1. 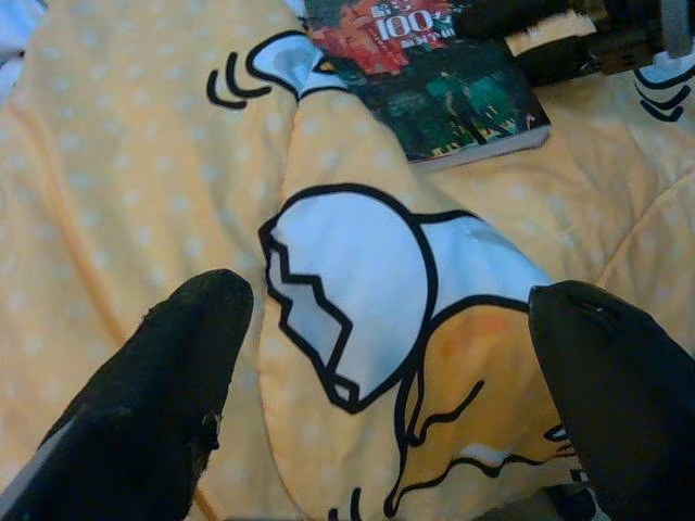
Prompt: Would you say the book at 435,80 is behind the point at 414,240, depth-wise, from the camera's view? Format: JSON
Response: {"result": true}

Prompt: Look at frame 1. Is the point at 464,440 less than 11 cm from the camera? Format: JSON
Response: {"result": false}

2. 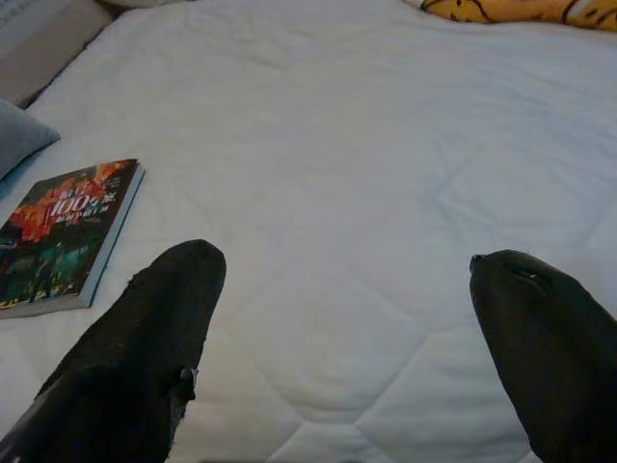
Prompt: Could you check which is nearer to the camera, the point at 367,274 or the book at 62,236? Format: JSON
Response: {"result": "point at 367,274"}

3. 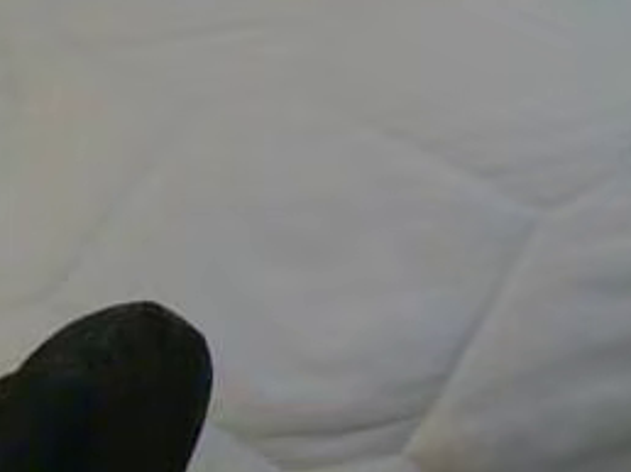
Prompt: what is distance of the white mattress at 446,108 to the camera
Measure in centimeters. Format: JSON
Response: {"result_cm": 31.3}

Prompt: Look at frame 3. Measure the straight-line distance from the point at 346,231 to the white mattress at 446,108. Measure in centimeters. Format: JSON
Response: {"result_cm": 5.0}

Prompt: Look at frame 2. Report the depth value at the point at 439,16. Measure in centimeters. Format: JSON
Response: {"result_cm": 62.8}

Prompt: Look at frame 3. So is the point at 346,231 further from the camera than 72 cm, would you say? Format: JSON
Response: {"result": false}

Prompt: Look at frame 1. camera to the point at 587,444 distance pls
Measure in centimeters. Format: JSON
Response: {"result_cm": 7.9}

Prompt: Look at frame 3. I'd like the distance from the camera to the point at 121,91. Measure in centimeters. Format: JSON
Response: {"result_cm": 35.3}

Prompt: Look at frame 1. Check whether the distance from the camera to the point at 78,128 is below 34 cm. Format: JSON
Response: {"result": true}

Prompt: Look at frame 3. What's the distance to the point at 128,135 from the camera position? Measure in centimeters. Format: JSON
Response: {"result_cm": 34.2}

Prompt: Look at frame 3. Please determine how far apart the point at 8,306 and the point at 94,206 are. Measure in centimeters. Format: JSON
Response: {"result_cm": 4.1}

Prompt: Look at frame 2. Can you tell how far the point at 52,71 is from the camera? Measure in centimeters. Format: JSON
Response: {"result_cm": 78.1}

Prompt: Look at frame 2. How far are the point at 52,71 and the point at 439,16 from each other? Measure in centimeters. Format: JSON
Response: {"result_cm": 74.4}

